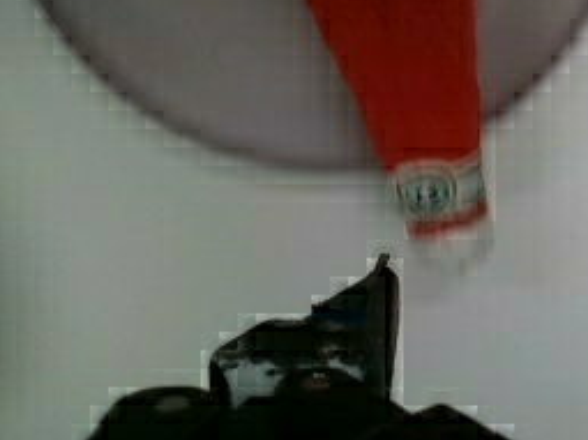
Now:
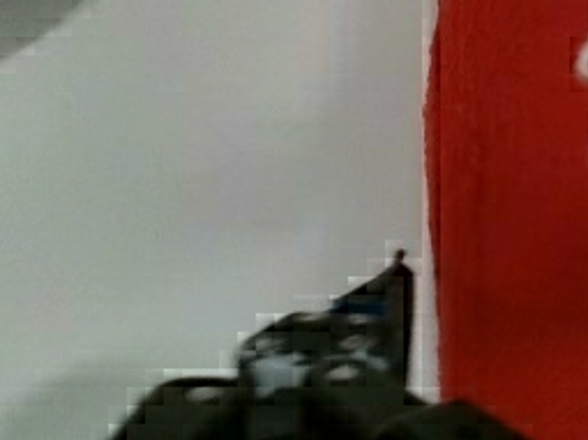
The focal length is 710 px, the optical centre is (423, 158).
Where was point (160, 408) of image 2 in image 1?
on the gripper
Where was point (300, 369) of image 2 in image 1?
on the gripper
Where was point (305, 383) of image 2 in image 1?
on the gripper
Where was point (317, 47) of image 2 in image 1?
out of view
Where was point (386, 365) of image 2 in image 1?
on the gripper
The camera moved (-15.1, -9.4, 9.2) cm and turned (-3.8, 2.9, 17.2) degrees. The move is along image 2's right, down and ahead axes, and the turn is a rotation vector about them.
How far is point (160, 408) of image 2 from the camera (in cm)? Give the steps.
In image 1: it moves with the camera, so can't triangulate
Estimated depth ≈ 9.5 cm
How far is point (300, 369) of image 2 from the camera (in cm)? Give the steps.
In image 1: it moves with the camera, so can't triangulate
Estimated depth ≈ 10.7 cm
